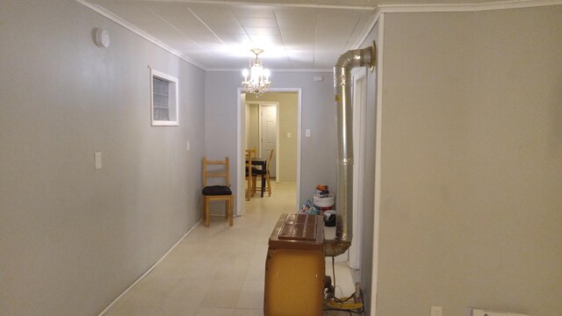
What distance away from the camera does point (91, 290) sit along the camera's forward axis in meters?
2.48

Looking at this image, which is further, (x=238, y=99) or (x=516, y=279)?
(x=238, y=99)

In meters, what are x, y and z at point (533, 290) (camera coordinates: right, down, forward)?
(1.50, 0.79, 2.21)

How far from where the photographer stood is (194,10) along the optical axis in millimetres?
2430

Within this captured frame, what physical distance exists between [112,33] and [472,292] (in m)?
2.99

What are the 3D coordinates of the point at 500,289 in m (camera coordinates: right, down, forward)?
(1.32, 0.79, 2.24)

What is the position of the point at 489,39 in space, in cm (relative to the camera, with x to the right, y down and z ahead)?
(121, -69, 214)

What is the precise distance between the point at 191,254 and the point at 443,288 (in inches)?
101

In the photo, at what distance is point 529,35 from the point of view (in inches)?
82.7

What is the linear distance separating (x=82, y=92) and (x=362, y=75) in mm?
2041

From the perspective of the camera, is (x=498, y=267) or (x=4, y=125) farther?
(x=498, y=267)

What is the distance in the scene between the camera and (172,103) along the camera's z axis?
4105 mm

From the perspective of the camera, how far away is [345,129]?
2584 millimetres

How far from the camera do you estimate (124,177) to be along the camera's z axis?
2.91 m

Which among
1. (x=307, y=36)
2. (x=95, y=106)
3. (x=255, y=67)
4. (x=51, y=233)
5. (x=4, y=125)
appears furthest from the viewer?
(x=255, y=67)

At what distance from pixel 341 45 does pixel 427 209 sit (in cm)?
189

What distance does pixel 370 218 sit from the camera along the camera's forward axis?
8.30ft

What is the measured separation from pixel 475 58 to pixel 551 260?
1.26 m

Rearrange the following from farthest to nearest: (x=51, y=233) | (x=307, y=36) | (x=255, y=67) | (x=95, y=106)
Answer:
1. (x=255, y=67)
2. (x=307, y=36)
3. (x=95, y=106)
4. (x=51, y=233)

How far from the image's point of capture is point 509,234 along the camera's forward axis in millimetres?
2205

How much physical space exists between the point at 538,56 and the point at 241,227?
381 cm

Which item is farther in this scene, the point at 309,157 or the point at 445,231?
the point at 309,157

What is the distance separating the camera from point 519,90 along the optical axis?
2.13 metres
